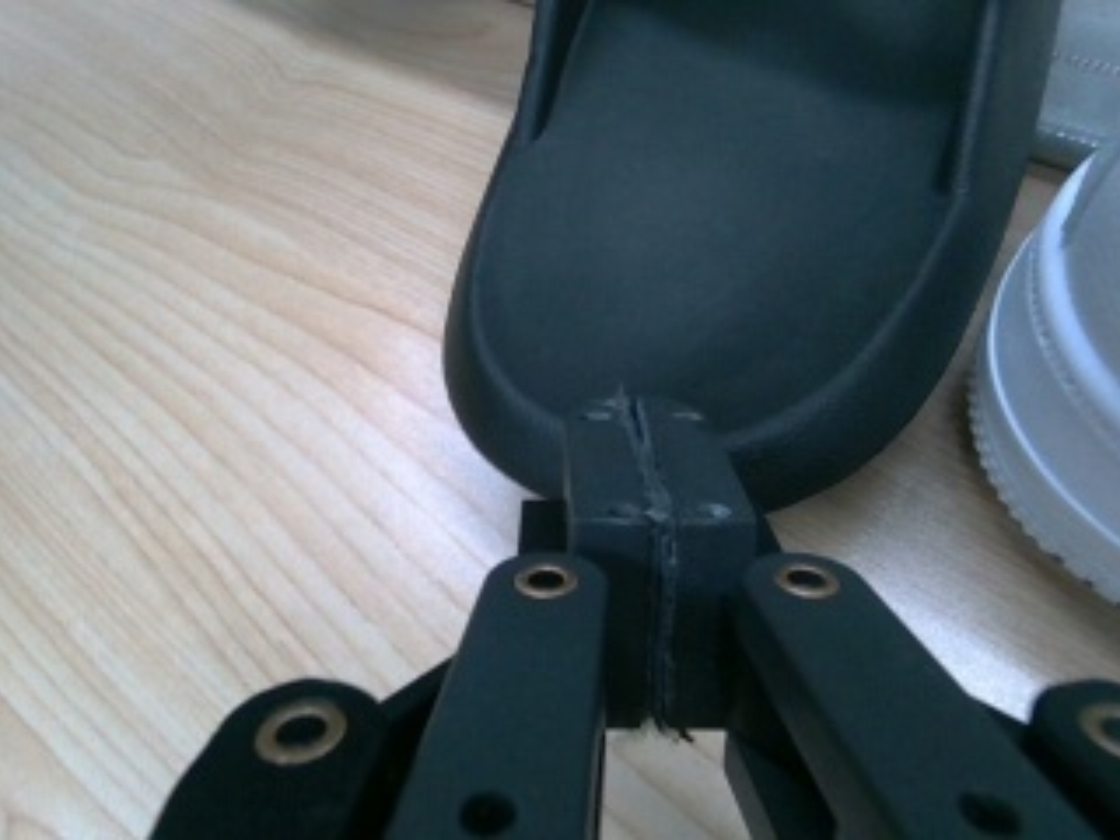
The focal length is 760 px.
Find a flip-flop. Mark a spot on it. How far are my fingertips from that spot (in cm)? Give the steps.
Where the fingertips would meet: pixel (629, 463), depth ≈ 11.2 cm
Flip-flop: pixel (743, 218), depth ≈ 11.3 cm
Ahead = object depth - fingertip depth = 11.3 - 11.2 = 0.1 cm
Right of the fingertips ≈ 1.7 cm
Down from the fingertips ≈ -3.6 cm
Straight-line distance = √(ahead² + right² + down²) = √(0.1² + 1.7² + (-3.6)²) = 4.0 cm
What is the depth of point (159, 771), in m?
0.143
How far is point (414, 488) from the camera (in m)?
0.162
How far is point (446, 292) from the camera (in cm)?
18.7
